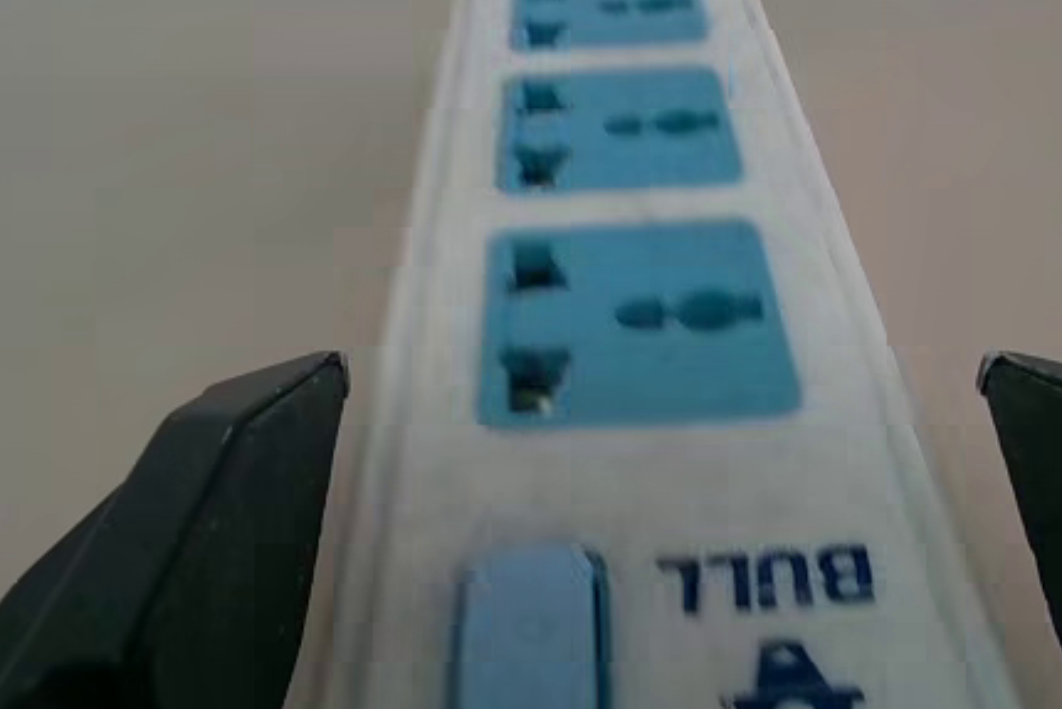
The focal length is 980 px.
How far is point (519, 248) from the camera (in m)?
0.11
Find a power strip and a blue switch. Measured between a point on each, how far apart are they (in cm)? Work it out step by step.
Power strip: pixel (655, 628), depth ≈ 7.8 cm
Blue switch: pixel (529, 658), depth ≈ 7.5 cm
Difference across the image ≈ 1.0 cm
Depth difference = 7.8 - 7.5 = 0.3 cm
Total distance = √(difference across the image² + depth difference²) = √(1.0² + 0.3²) = 1.0 cm
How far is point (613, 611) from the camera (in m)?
0.08
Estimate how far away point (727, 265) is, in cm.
10.9
